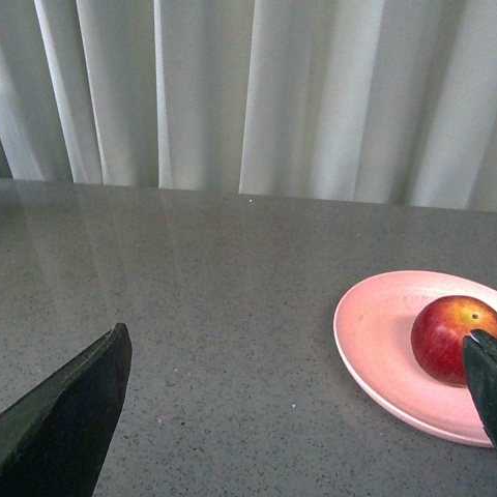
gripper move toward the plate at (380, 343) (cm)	12.2 right, then 22.4 down, then 24.7 forward
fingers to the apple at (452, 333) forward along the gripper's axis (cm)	19.6
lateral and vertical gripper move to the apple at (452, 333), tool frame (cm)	16.3 right, then 16.8 down
